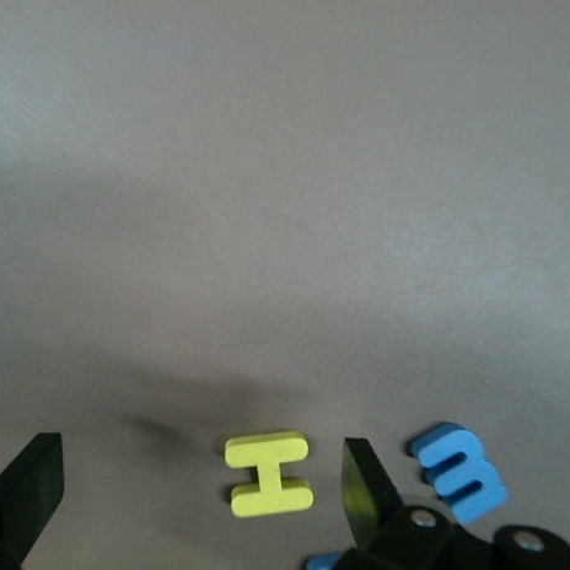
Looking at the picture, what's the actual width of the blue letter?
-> 0.024 meters
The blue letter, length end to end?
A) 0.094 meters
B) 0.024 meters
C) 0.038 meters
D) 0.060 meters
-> C)
